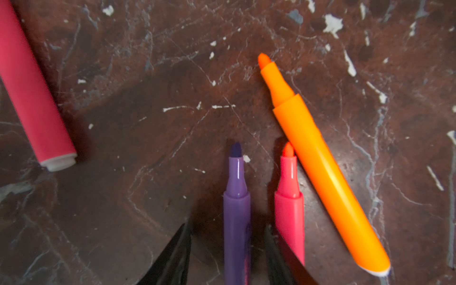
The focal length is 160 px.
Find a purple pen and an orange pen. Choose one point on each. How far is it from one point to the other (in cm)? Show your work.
Purple pen: pixel (236, 195), depth ~ 8.5 cm
Orange pen: pixel (292, 113), depth ~ 7.9 cm
Difference in the image plane ~ 4.8 cm
Depth difference = 8.5 - 7.9 = 0.6 cm
Straight-line distance = sqrt(difference in the image plane**2 + depth difference**2) = sqrt(4.8**2 + 0.6**2) = 4.8 cm
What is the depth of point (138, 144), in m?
0.098
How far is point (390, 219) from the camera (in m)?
0.092
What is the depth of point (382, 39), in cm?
8.6
